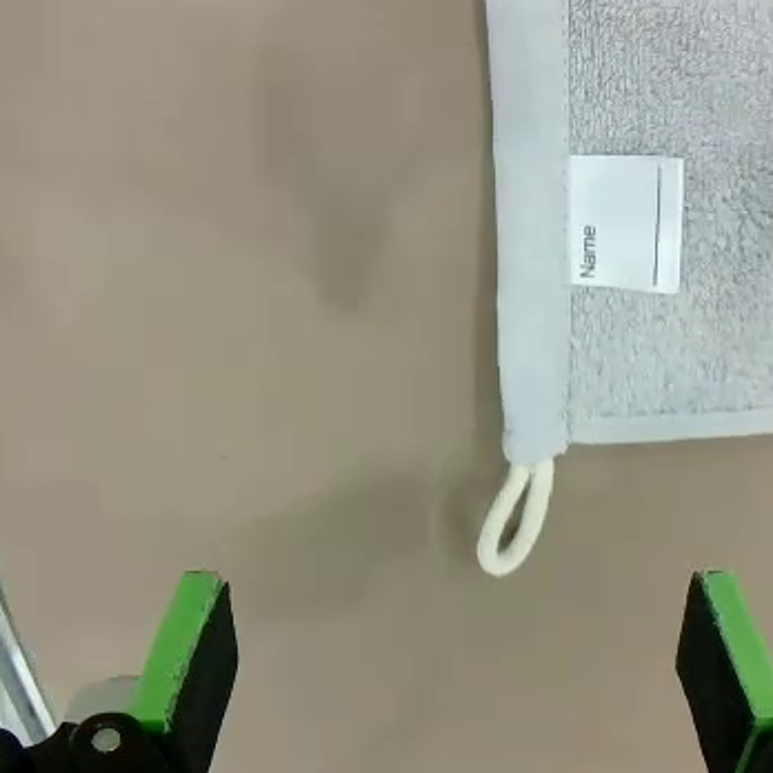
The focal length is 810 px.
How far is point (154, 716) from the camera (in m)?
0.095
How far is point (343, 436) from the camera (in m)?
0.201
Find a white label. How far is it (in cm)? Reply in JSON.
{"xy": [623, 198], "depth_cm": 18.0}
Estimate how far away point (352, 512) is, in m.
0.210
